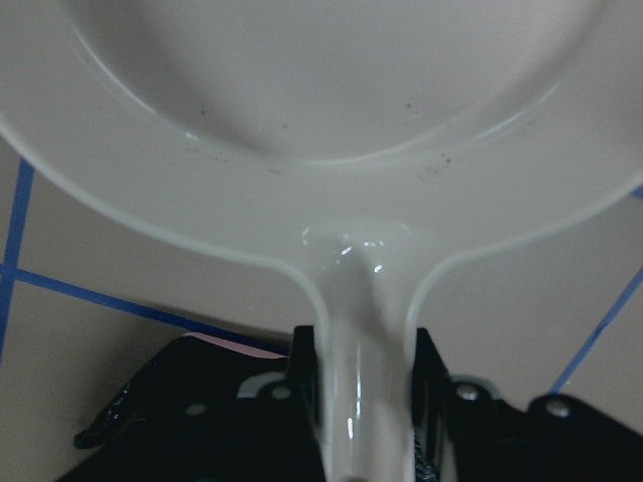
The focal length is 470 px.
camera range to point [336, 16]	0.171 m
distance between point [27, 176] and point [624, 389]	0.546 m
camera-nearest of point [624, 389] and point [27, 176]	point [27, 176]
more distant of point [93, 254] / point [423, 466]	point [93, 254]
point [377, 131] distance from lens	0.187 m
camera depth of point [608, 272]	0.404 m
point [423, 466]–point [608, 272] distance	0.265 m
